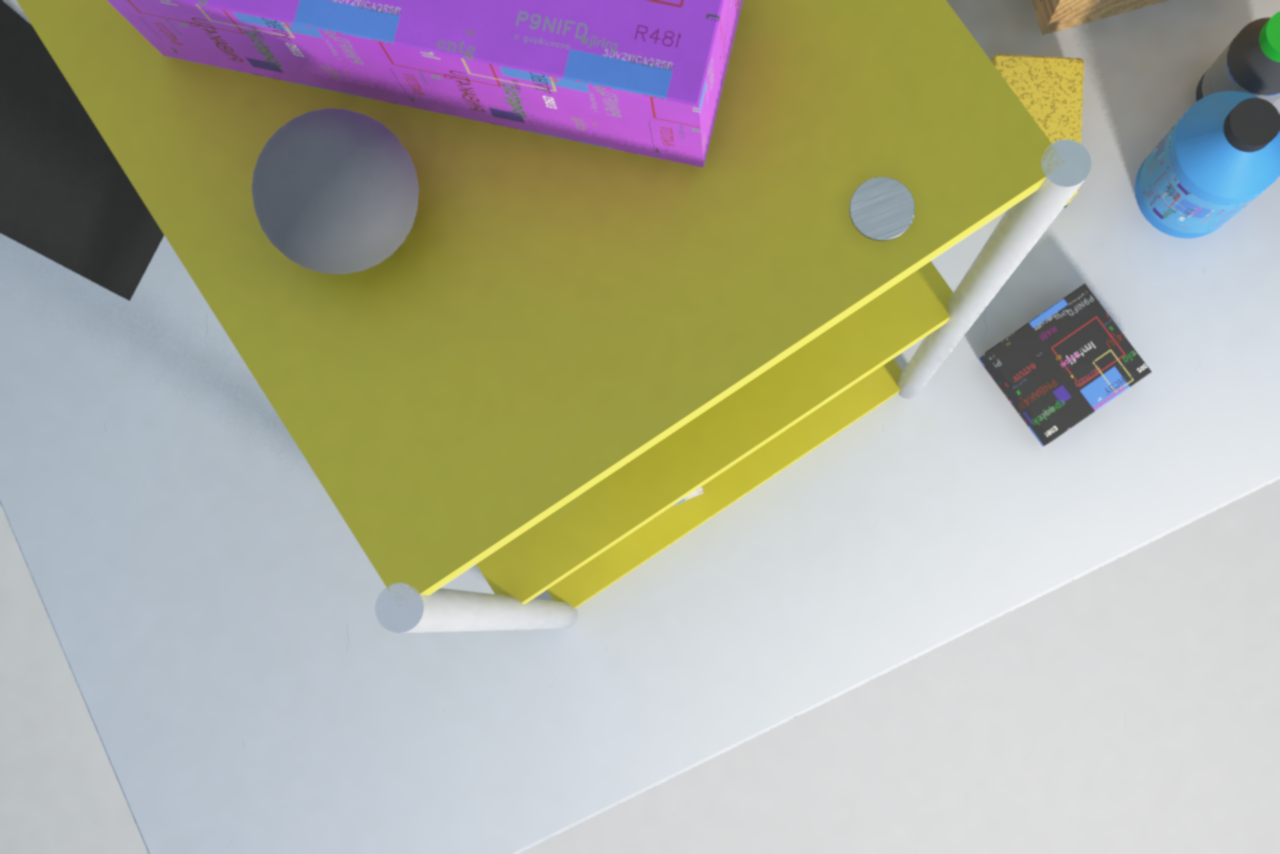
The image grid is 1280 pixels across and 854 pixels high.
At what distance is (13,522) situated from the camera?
109.1 cm

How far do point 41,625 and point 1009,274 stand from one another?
1634 millimetres

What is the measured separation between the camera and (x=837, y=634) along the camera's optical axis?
104.4 centimetres

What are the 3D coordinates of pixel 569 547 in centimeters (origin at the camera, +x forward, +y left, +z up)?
(79.4, 3.6, -6.2)

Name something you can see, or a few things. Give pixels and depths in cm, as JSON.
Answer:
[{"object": "coin", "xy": [882, 208], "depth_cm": 54.7}, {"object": "bottle", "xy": [1210, 164], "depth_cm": 95.2}]

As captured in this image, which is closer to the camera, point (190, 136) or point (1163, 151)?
point (190, 136)

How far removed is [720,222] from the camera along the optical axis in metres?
0.552

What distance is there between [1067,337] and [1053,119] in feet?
0.487

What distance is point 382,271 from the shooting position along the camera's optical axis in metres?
0.558

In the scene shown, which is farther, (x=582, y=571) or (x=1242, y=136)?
(x=582, y=571)

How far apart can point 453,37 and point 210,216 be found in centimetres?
12.9

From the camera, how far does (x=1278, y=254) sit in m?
1.057

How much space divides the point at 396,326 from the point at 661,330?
0.096 metres

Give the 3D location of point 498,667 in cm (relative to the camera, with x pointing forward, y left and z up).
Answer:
(105.6, 9.7, -16.5)

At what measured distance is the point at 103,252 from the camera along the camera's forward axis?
2.976ft

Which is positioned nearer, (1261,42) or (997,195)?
(997,195)

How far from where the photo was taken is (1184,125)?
0.967 meters

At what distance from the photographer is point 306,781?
1.054m
